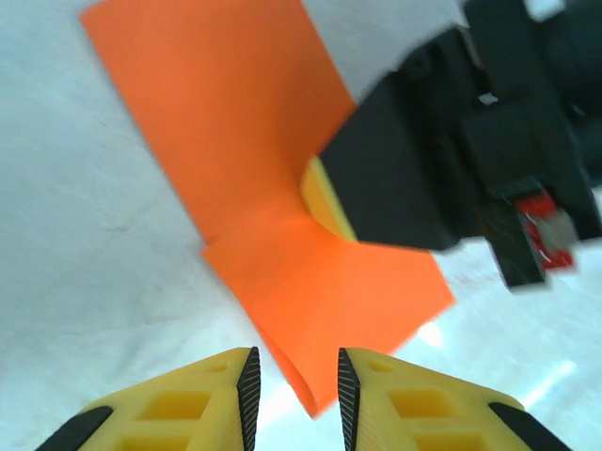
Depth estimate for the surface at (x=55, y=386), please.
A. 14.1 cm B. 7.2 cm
A.
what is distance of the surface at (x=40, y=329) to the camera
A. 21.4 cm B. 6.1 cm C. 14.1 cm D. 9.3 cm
C.
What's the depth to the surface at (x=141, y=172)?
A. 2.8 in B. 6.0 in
B.
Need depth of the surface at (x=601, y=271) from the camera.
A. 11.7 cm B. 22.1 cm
B.
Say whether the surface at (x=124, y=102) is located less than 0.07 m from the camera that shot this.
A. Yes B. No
B.
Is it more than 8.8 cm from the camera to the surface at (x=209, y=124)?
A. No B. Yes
B.
